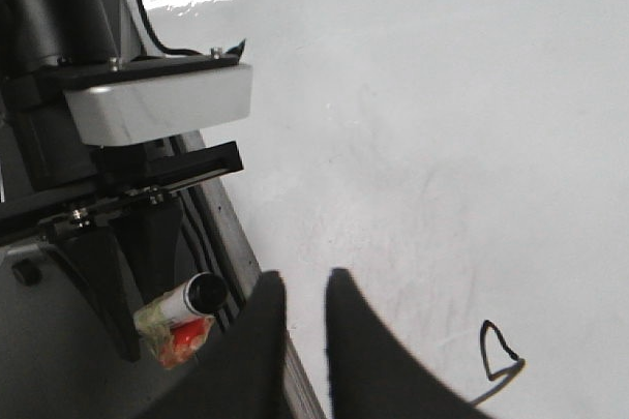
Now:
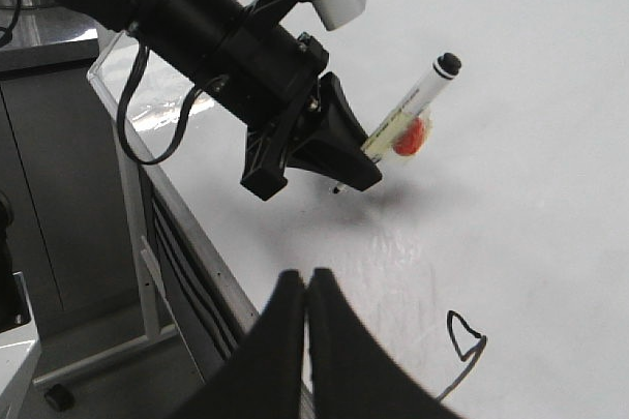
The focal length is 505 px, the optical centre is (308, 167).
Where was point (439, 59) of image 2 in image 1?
moved
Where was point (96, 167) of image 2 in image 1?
hidden
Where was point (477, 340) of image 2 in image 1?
[513, 362]
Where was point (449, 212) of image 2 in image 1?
[509, 207]
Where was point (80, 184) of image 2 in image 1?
hidden
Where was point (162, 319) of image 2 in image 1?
hidden
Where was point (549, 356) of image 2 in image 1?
[598, 402]
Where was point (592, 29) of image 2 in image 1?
out of view
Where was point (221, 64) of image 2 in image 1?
moved
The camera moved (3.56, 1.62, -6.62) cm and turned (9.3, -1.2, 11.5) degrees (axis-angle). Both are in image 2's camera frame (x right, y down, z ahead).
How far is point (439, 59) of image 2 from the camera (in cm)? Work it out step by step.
Match in image 1: it moved, so can't triangulate
Depth ≈ 29.4 cm
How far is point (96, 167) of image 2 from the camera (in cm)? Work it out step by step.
Match in image 1: hidden, so can't triangulate
Depth ≈ 114.0 cm
